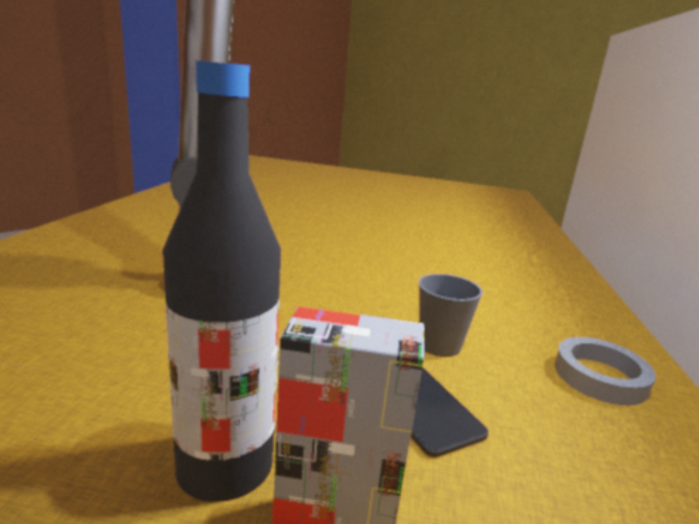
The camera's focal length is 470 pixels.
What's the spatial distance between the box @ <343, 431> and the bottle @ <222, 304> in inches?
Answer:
4.2 inches
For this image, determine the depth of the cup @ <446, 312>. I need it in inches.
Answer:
20.9 inches
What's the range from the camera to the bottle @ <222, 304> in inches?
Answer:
11.5 inches
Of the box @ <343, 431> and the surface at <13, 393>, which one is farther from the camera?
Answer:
the surface at <13, 393>
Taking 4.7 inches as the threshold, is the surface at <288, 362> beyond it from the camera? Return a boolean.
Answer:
true
